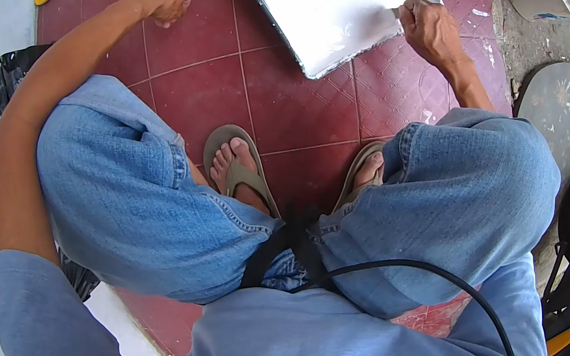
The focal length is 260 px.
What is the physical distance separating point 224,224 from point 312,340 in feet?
0.457

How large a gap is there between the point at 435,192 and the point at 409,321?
76.1 cm

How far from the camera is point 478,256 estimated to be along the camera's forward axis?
0.139 m

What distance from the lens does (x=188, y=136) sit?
50.5cm

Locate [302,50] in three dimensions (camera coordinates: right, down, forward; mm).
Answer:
(24, -200, 379)

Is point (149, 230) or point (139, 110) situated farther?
point (139, 110)

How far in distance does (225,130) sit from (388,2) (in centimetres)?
37.2

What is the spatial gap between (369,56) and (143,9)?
0.380 m

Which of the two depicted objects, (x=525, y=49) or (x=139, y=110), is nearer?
(x=139, y=110)

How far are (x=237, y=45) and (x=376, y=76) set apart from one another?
0.264 m

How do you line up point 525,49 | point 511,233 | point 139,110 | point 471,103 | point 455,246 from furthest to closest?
1. point 525,49
2. point 471,103
3. point 139,110
4. point 455,246
5. point 511,233

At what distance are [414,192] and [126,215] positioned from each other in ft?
0.690

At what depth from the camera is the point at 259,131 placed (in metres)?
0.491

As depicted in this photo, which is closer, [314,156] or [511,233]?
[511,233]

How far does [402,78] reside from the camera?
1.420 ft

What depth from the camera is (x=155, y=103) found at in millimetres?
474

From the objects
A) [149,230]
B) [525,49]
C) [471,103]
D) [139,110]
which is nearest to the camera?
[149,230]

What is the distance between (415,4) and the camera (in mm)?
248

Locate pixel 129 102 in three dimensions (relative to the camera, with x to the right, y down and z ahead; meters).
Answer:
(-0.143, -0.066, 0.199)

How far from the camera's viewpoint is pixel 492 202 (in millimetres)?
122

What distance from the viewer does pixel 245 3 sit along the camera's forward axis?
15.82 inches

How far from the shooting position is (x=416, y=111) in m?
0.453

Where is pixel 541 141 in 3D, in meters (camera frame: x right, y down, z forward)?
(0.177, -0.023, 0.114)
